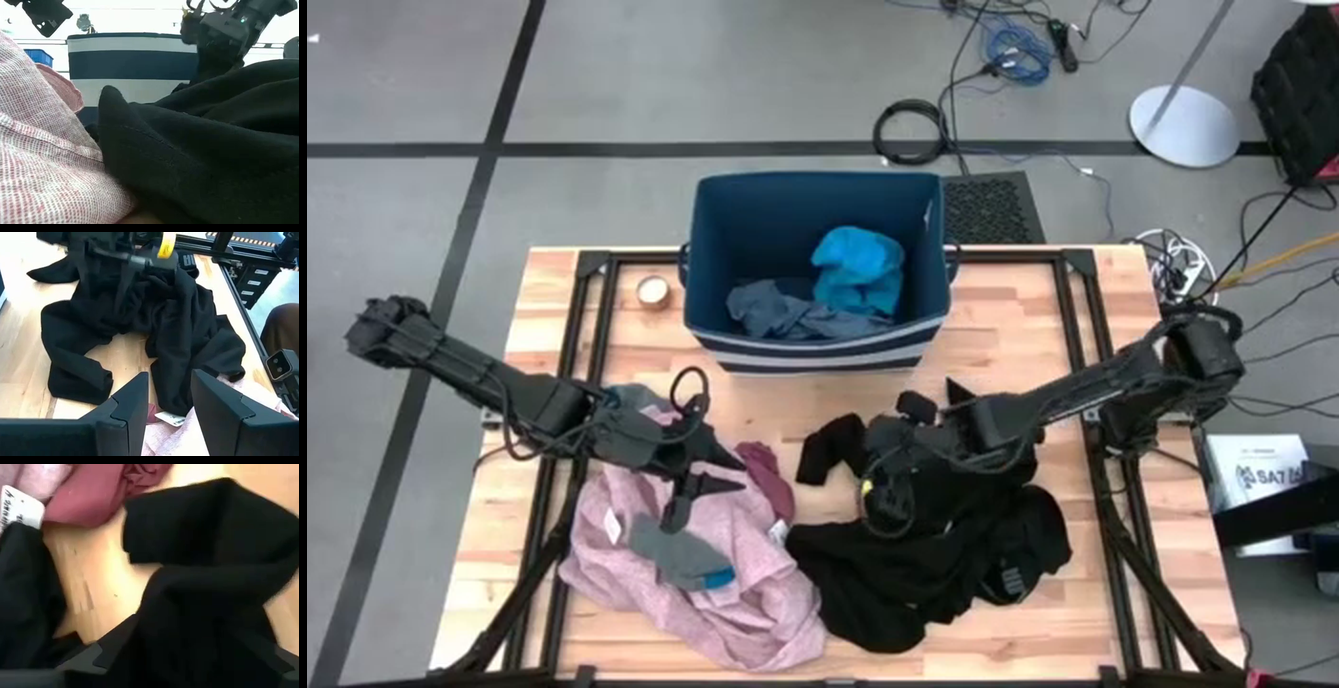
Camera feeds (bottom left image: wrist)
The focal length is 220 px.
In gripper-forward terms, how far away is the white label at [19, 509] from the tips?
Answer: approximately 11 centimetres
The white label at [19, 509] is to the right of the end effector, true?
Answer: nope
